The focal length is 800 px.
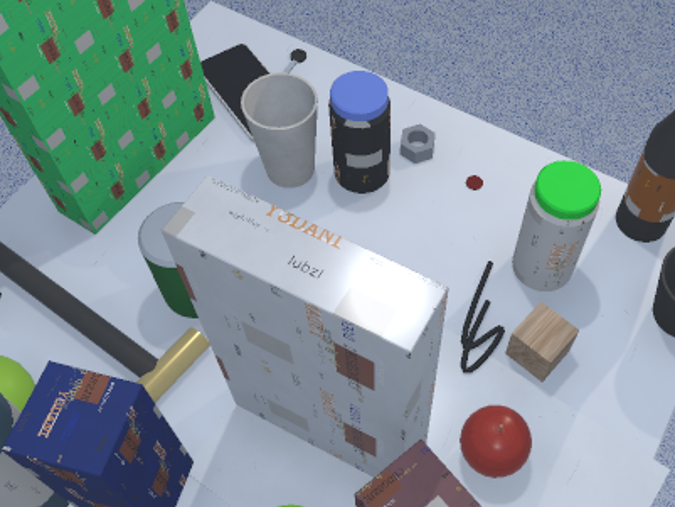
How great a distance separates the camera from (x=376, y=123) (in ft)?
2.70

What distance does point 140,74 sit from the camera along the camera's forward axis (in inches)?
33.21

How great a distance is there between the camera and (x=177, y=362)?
796 mm

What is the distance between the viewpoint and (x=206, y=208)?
541 mm

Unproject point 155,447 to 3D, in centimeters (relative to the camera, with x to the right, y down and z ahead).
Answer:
(-14.5, 15.6, 66.1)

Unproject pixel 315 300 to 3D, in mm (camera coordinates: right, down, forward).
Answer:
(-13, 29, 500)

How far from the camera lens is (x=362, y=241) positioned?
889mm

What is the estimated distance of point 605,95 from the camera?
2.14 meters

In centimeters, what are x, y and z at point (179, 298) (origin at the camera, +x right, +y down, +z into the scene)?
(-15.4, 4.5, 81.0)

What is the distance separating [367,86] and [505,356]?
309 mm

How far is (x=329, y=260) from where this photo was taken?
0.52m

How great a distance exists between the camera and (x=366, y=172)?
88.4cm

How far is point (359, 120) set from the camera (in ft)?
2.68
